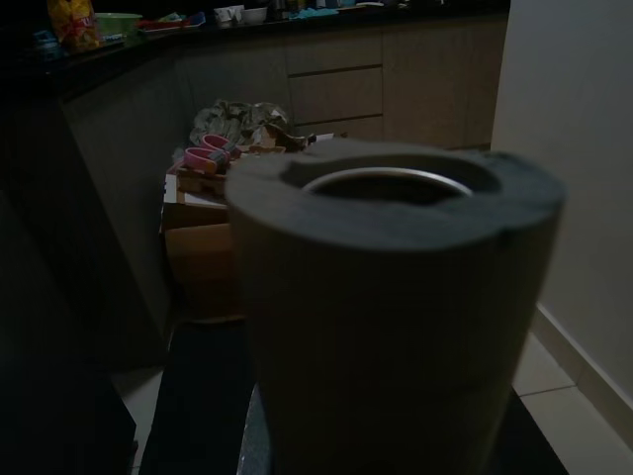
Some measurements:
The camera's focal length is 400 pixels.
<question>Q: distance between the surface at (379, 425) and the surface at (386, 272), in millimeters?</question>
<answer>31 millimeters</answer>
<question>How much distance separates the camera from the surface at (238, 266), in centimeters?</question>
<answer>7.1 centimeters</answer>
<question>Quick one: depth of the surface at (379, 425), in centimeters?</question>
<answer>7.1 centimeters</answer>
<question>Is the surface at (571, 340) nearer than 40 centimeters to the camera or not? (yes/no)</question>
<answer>no</answer>
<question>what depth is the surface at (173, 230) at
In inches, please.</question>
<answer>42.4 inches</answer>
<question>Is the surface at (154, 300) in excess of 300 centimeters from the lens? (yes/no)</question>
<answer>no</answer>
